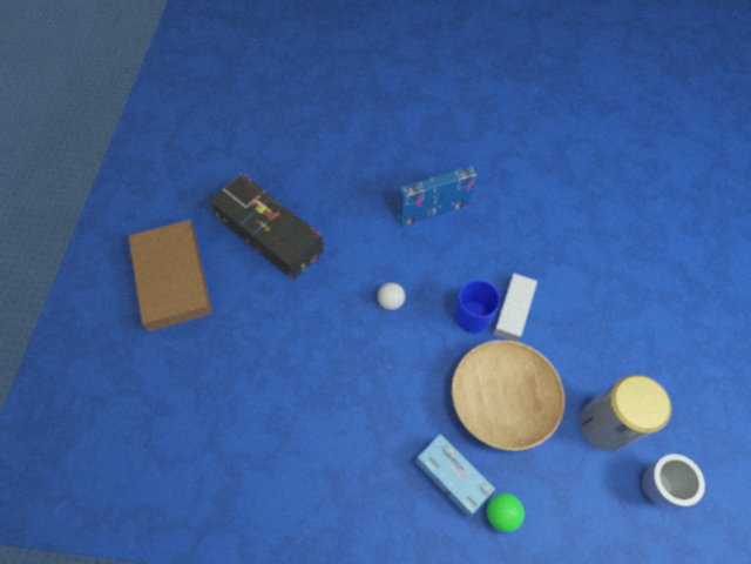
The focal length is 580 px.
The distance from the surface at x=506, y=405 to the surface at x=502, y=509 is 13.9 cm.
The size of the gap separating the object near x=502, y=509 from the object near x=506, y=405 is 5.0 cm.
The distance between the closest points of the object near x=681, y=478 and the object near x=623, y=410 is 3.1 cm.
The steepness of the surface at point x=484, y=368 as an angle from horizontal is 28 deg.
